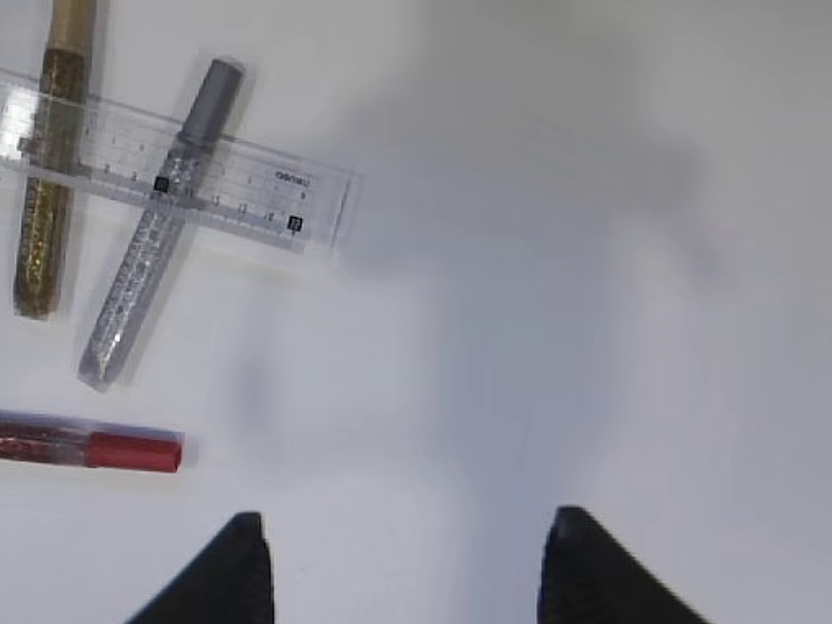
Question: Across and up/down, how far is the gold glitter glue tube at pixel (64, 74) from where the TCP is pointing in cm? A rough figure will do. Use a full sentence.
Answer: In the plane normal to the approach direction, the tool must move to align with the gold glitter glue tube at pixel (64, 74) by 12 centimeters to the left and 5 centimeters up.

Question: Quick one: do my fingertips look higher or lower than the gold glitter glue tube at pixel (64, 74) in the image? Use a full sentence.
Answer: The fingertips are lower in the image.

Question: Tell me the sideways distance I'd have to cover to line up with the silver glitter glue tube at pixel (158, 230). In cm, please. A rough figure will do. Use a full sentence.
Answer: Compared with the fingertips, the silver glitter glue tube at pixel (158, 230) sits off to the side by 9 centimeters to the left.

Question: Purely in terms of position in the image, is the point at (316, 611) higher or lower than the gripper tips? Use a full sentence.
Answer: The point at (316, 611) is lower in the image.

